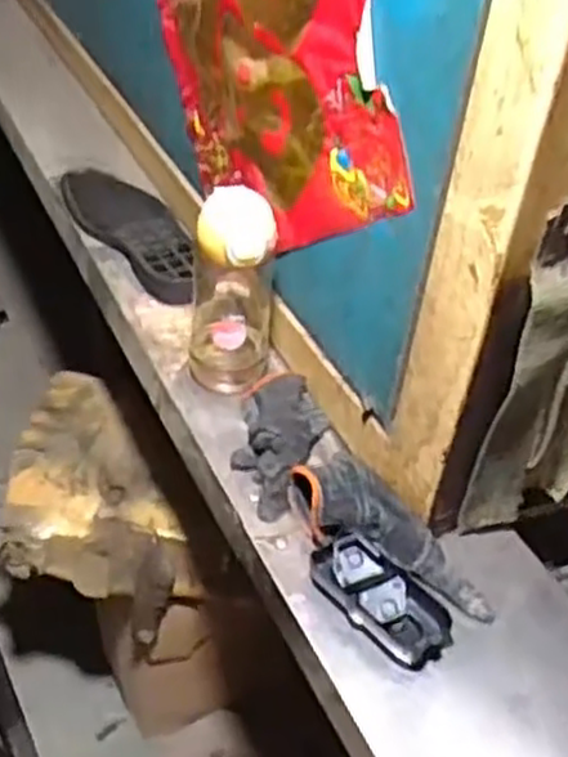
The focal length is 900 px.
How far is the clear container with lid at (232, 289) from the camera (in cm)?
82.6
